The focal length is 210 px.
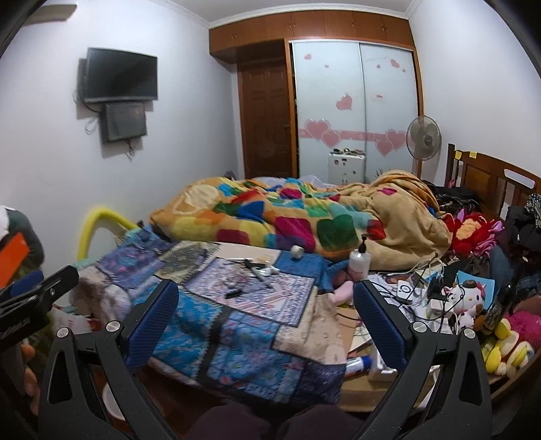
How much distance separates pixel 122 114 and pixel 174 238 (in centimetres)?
106.0

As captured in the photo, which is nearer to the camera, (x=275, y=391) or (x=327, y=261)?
(x=275, y=391)

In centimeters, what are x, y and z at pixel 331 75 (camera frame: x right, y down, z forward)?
(73.3, -163.3, 177.8)

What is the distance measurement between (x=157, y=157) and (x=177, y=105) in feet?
2.02

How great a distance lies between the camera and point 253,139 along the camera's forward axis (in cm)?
296.0

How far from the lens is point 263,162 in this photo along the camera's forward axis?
10.006 ft

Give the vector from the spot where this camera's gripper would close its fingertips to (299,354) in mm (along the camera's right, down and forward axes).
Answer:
(68, 221, 223)

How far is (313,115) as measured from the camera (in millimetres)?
2036

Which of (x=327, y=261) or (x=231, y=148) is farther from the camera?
(x=231, y=148)

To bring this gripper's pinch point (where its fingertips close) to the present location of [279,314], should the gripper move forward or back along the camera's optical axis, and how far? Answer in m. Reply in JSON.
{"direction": "forward", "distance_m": 0.309}

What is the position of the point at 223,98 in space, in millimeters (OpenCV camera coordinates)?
(-580, -1776, 2524)

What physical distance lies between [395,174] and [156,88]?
1838 millimetres

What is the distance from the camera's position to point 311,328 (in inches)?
16.43

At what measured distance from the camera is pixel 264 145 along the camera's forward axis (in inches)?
115.74

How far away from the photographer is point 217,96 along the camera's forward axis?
2381 mm

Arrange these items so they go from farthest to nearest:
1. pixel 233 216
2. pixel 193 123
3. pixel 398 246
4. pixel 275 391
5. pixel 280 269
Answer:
pixel 193 123, pixel 233 216, pixel 398 246, pixel 280 269, pixel 275 391

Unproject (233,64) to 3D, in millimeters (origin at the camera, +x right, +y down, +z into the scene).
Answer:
(-473, -2451, 2475)

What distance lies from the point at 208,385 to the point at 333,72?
2.62 m

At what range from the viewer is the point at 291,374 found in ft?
1.12

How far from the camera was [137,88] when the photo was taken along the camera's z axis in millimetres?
1118

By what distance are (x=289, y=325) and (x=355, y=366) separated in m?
0.18

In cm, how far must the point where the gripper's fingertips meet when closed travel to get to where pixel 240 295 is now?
40.3

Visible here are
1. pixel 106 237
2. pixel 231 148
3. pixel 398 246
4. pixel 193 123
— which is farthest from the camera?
pixel 231 148

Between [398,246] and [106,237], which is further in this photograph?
[106,237]

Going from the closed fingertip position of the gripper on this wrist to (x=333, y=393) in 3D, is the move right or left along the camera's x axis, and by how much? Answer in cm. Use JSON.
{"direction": "right", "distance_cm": 14.2}

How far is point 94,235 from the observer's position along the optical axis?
41.91 inches

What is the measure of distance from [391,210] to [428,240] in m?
0.21
